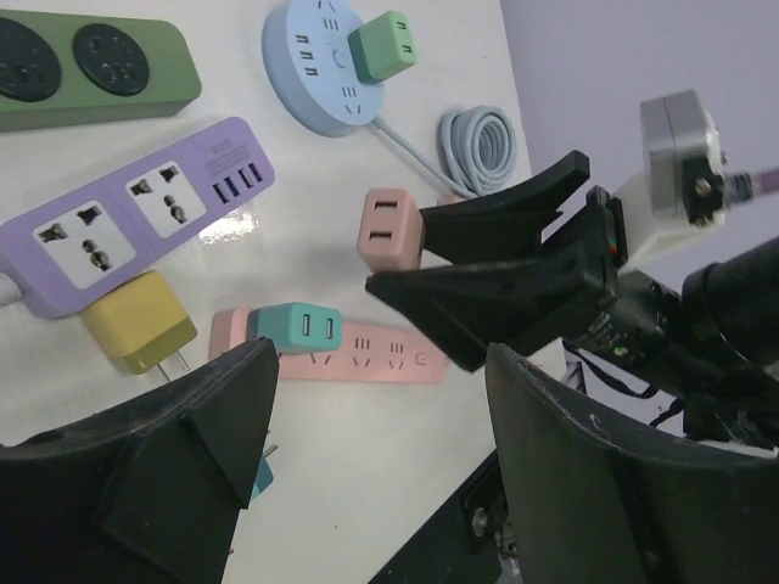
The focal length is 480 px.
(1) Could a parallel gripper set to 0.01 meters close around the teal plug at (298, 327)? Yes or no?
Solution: no
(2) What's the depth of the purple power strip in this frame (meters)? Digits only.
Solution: 0.29
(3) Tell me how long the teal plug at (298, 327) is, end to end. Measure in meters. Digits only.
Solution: 0.06
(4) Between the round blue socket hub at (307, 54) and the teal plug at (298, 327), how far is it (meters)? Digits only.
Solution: 0.22
